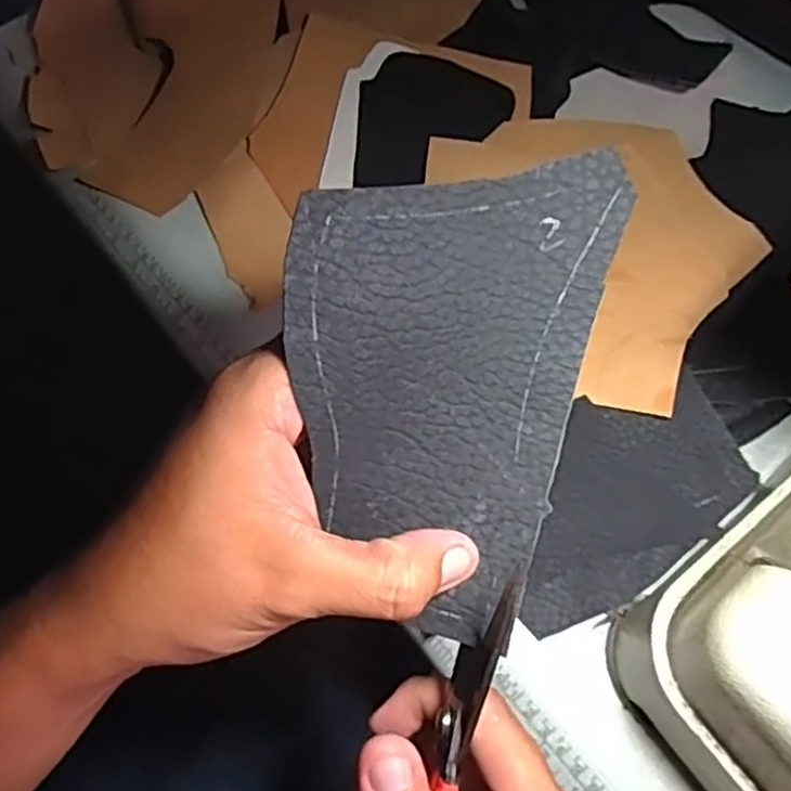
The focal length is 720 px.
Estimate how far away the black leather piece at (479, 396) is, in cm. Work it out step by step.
Endpoints: (597, 152), (463, 643)
Physical size ≈ 16.5 cm
Size in the image = √((597 − 463)² + (643 − 152)²) = 509 px
Distance = focal length × physical size / size in the image = 720 × 16.5 / 509 = 23.3 cm
